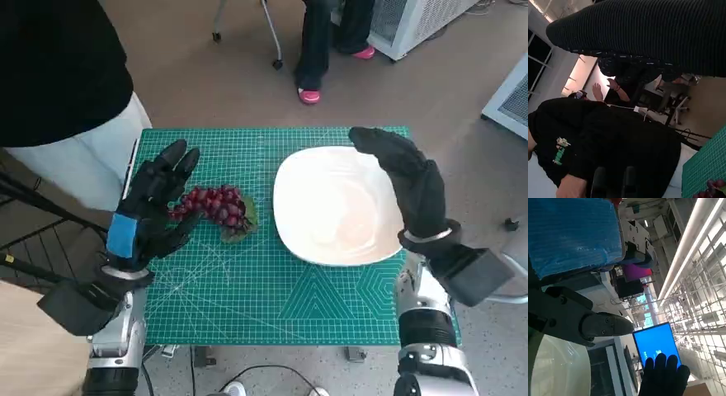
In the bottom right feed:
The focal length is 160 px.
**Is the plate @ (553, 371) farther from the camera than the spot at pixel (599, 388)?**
No.

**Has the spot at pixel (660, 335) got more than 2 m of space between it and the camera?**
No.

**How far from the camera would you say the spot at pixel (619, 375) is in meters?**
Approx. 1.40 m.

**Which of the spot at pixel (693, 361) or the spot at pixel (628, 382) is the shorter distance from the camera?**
The spot at pixel (628, 382).

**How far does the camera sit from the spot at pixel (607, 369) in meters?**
Approx. 1.56 m.

